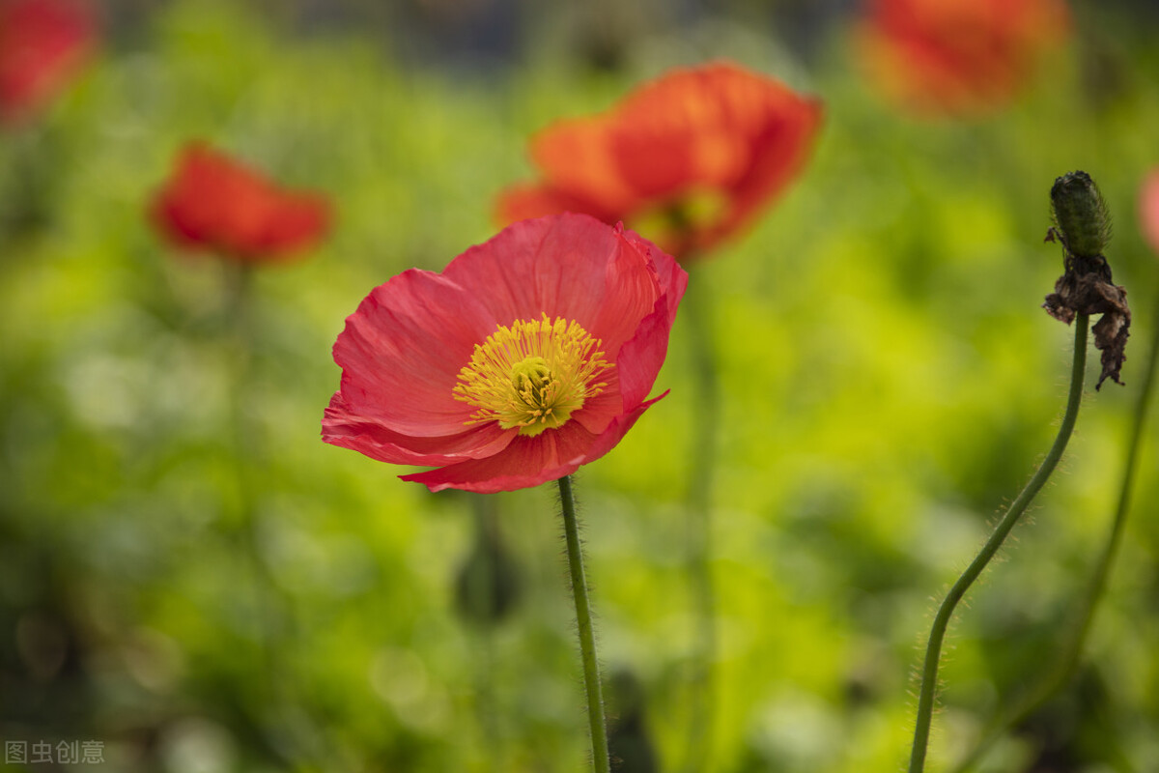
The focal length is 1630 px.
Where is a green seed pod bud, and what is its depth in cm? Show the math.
Pixel: (1080, 214)
Edges: (1067, 173), (1093, 256)
Apparent size = √((1093 - 1067)² + (256 - 173)²) = 87 px
Real size ≈ 1.4 cm
Depth = focal length · real size / apparent size = 1630 · 1.4 / 87 = 26.2 cm
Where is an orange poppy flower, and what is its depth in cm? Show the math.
Pixel: (674, 157)
Edges: (500, 198), (818, 124)
Apparent size = √((818 - 500)² + (198 - 124)²) = 326 px
Real size ≈ 8.7 cm
Depth = focal length · real size / apparent size = 1630 · 8.7 / 326 = 43.5 cm
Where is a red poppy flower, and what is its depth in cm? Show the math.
Pixel: (506, 356)
Edges: (323, 436), (684, 279)
Apparent size = √((684 - 323)² + (436 - 279)²) = 394 px
Real size ≈ 7.3 cm
Depth = focal length · real size / apparent size = 1630 · 7.3 / 394 = 30.2 cm
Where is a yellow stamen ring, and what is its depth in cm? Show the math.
Pixel: (532, 375)
Edges: (454, 397), (603, 354)
Apparent size = √((603 - 454)² + (397 - 354)²) = 155 px
Real size ≈ 2.9 cm
Depth = focal length · real size / apparent size = 1630 · 2.9 / 155 = 30.5 cm
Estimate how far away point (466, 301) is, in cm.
31.2
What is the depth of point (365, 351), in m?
0.306
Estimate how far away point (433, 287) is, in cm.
30.9
